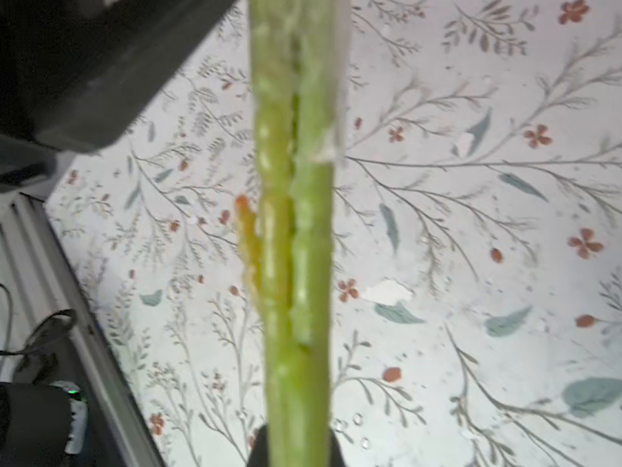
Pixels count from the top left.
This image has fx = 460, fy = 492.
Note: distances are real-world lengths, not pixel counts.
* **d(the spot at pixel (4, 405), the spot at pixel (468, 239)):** 326 mm.
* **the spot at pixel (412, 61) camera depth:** 327 mm.
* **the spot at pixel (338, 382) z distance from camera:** 287 mm.
